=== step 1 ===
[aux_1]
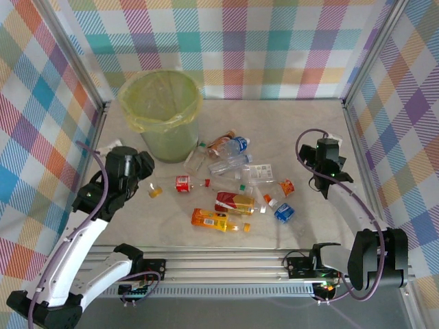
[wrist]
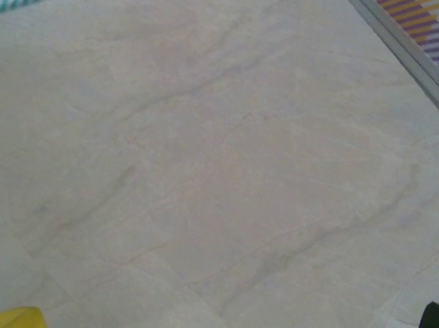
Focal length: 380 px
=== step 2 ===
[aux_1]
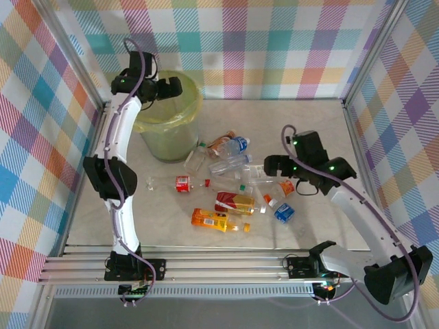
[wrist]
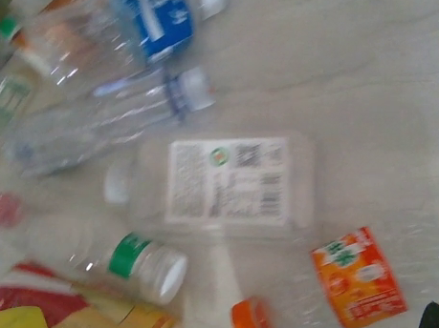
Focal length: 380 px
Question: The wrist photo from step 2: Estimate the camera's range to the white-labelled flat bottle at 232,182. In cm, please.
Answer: About 25.9 centimeters from the camera.

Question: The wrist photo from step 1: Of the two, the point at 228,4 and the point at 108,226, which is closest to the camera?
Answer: The point at 108,226, it seems.

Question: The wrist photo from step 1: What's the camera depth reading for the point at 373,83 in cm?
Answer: 31.1 centimeters.

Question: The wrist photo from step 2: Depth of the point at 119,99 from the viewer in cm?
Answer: Roughly 30.4 centimeters.

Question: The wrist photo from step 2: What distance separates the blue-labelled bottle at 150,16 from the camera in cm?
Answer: It's about 29.1 centimeters away.

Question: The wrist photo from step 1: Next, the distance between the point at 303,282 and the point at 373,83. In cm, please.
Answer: roughly 17.8 centimeters

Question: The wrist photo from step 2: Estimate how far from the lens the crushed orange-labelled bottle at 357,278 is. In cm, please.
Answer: Roughly 21.9 centimeters from the viewpoint.

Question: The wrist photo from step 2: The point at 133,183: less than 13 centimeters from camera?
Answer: no

